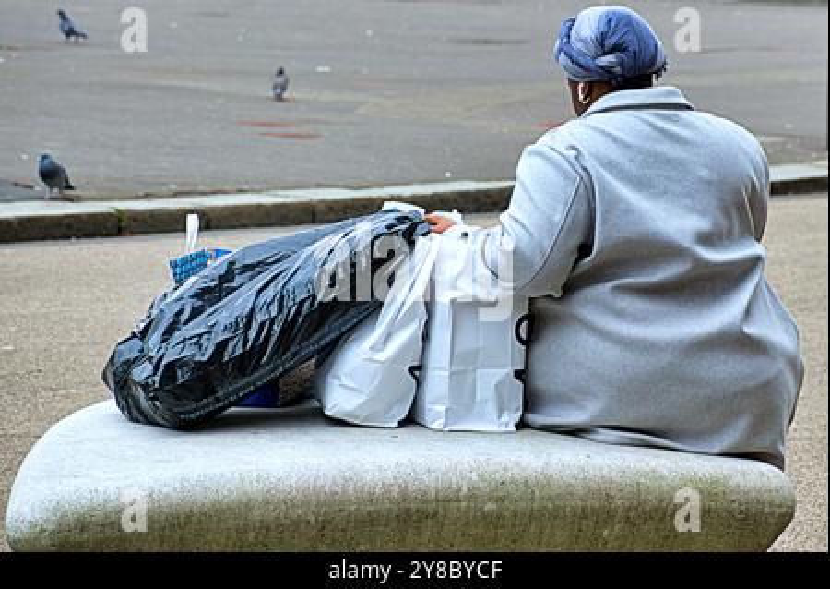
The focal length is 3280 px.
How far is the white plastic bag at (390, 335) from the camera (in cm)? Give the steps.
Endpoints: (422, 236), (392, 427)
Actual size ≈ 39.9 cm
Apparent size = √((422 - 392)² + (427 - 236)²) = 193 px
Distance from the camera = focal length × actual size / apparent size = 3280 × 39.9 / 193 = 678.1 cm
